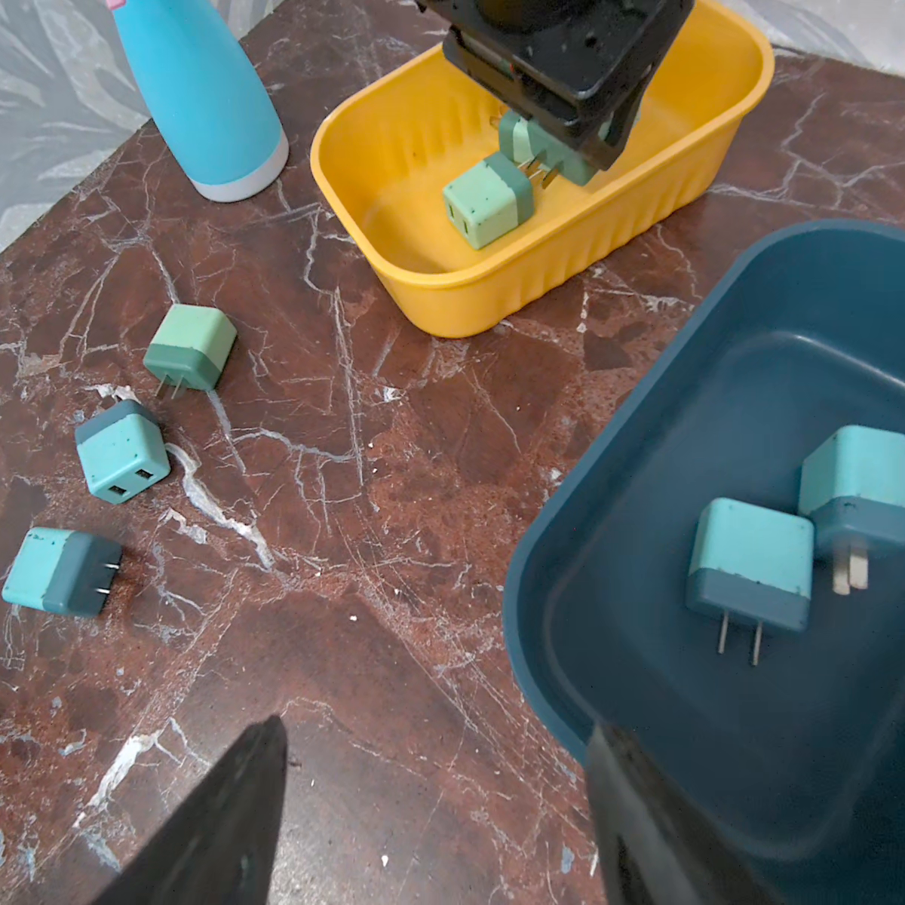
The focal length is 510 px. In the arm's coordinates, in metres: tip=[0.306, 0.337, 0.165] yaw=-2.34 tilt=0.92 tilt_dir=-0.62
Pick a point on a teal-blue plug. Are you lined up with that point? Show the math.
Teal-blue plug: pixel (748, 586)
Where the gripper would land, going straight down: (500, 727)
Gap right in the picture ≈ 0.106 m
Gap up in the picture ≈ 0.050 m
Picture right, in the arm's axes = (cos(yaw), sin(yaw)) = (cos(-2.34), sin(-2.34)) = (-0.696, -0.718)
Picture up, in the arm's axes = (-sin(yaw), cos(yaw)) = (0.718, -0.696)
Move = gap right · picture right + gap up · picture up = 0.106 · (-0.696, -0.718) + 0.050 · (0.718, -0.696) = (-0.038, -0.111) m
Goal = tip + move = (0.306, 0.337) + (-0.038, -0.111) = (0.268, 0.226) m
Length of the move = √((-0.038)² + (-0.111)²) = 0.117 m
Lined up (within 0.02 m)? 0.117 ≥ 0.02, so no
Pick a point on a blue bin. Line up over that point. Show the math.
Blue bin: pixel (889, 762)
Where the gripper would land, going straight down: (500, 727)
Gap right in the picture ≈ 0.151 m
Gap up in the picture ≈ -0.010 m
Picture right, in the arm's axes = (cos(yaw), sin(yaw)) = (cos(-2.34), sin(-2.34)) = (-0.696, -0.718)
Picture up, in the arm's axes = (-sin(yaw), cos(yaw)) = (0.718, -0.696)
Move = gap right · picture right + gap up · picture up = 0.151 · (-0.696, -0.718) + (-0.010) · (0.718, -0.696) = (-0.112, -0.101) m
Goal = tip + move = (0.306, 0.337) + (-0.112, -0.101) = (0.194, 0.236) m
Length of the move = √((-0.112)² + (-0.101)²) = 0.151 m
Lined up before moving (within 0.02 m)? 0.151 ≥ 0.02, so no
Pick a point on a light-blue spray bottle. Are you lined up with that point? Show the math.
Light-blue spray bottle: pixel (200, 86)
Where the gripper would land, going straight down: (500, 727)
Gap right in the picture ≈ -0.173 m
Gap up in the picture ≈ 0.352 m
Picture right, in the arm's axes = (cos(yaw), sin(yaw)) = (cos(-2.34), sin(-2.34)) = (-0.696, -0.718)
Picture up, in the arm's axes = (-sin(yaw), cos(yaw)) = (0.718, -0.696)
Move = gap right · picture right + gap up · picture up = -0.173 · (-0.696, -0.718) + 0.352 · (0.718, -0.696) = (0.373, -0.121) m
Goal = tip + move = (0.306, 0.337) + (0.373, -0.121) = (0.679, 0.216) m
Length of the move = √(0.373² + (-0.121)²) = 0.392 m
Lined up (within 0.02 m)? 0.392 ≥ 0.02, so no
